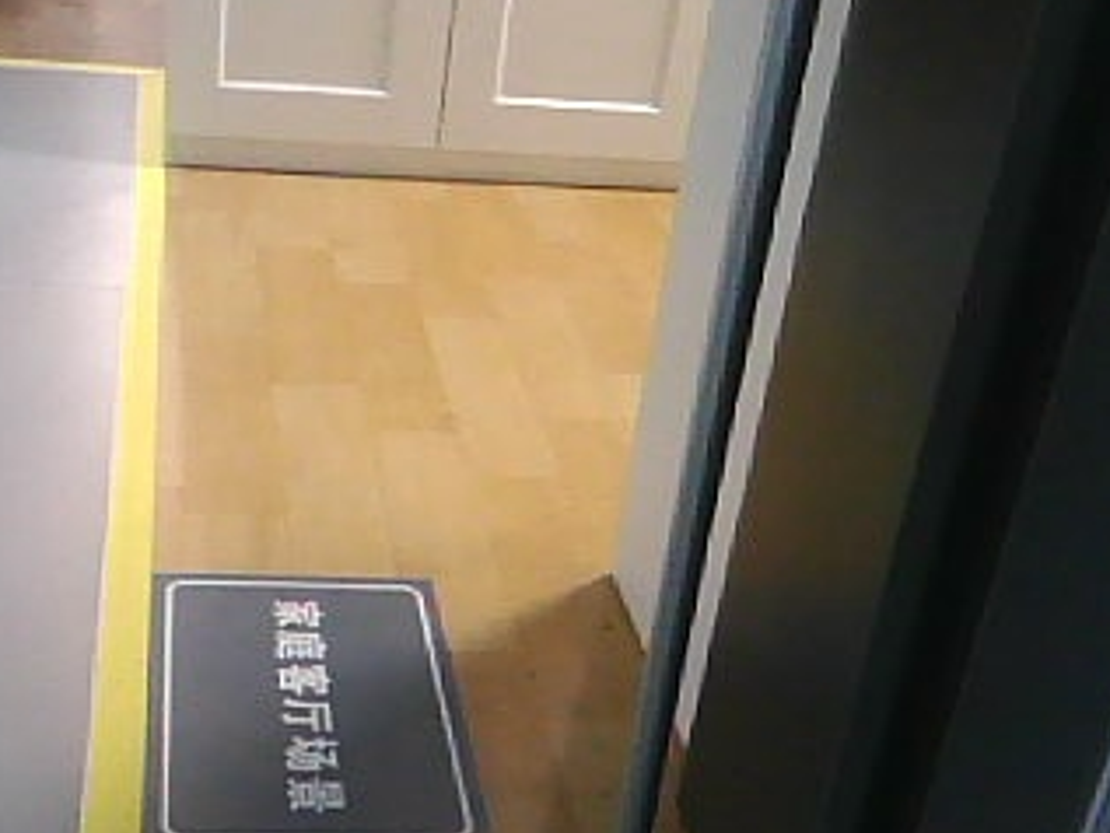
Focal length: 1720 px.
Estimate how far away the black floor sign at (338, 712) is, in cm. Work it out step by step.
Actual size ≈ 30.4 cm
Opposite edges: (152, 712), (456, 712)
Apparent size = 456 - 152 = 304 px
Depth = focal length * actual size / apparent size = 1720 * 30.4 / 304 = 172.0 cm
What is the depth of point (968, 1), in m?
1.03
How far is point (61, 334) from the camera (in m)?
2.48
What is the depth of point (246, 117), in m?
3.17
